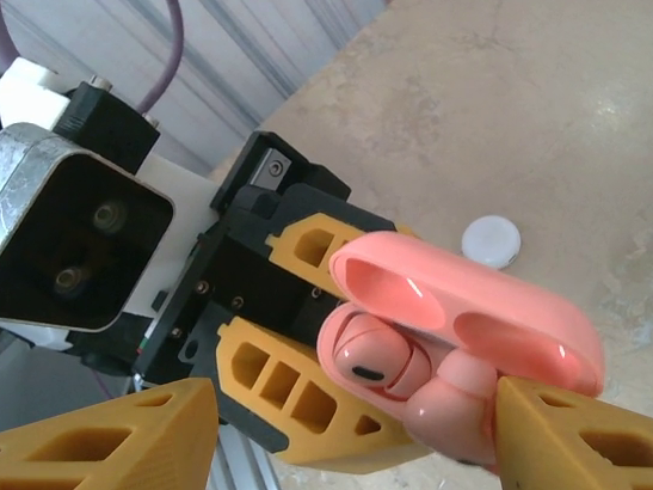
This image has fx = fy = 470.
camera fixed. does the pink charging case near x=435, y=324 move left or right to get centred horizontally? left
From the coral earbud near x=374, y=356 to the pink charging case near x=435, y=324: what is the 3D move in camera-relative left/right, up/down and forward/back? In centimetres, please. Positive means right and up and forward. 1.3, 0.7, -0.2
